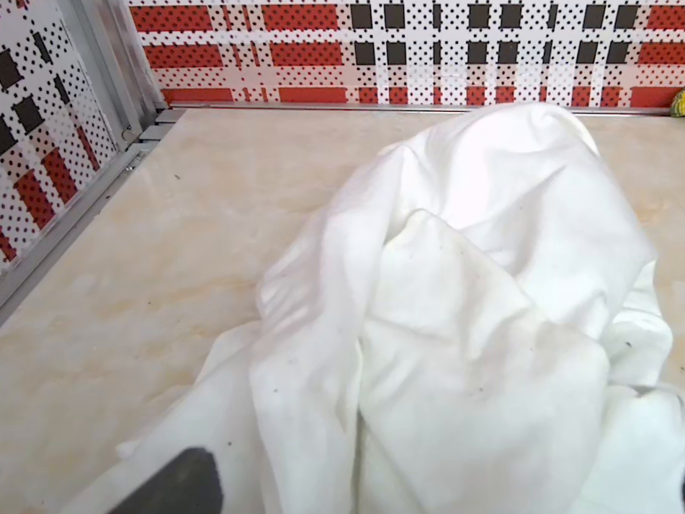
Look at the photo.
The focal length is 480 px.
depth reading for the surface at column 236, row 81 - 0.50 metres
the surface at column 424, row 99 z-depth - 0.48 metres
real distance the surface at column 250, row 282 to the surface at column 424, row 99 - 0.27 metres
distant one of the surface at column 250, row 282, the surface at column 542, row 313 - The surface at column 250, row 282
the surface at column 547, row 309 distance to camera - 0.19 metres
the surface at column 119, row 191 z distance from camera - 0.40 metres
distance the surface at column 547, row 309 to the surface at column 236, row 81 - 0.41 metres
